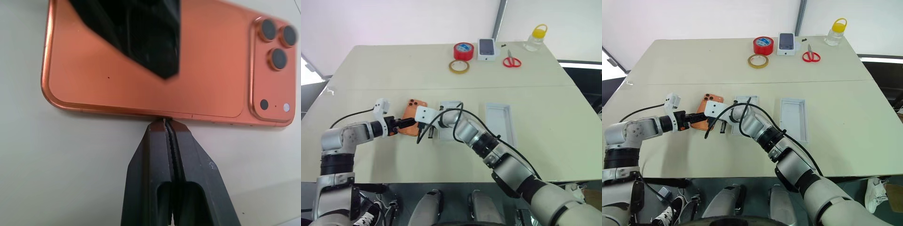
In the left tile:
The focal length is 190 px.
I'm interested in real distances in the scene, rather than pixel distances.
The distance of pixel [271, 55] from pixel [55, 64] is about 5.1 inches.
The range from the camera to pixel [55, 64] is 3.2 inches.
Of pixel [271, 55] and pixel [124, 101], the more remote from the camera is pixel [271, 55].
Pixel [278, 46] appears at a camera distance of 5.0 inches.
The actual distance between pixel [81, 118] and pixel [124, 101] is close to 1.0 inches.
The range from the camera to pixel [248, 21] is 4.8 inches.
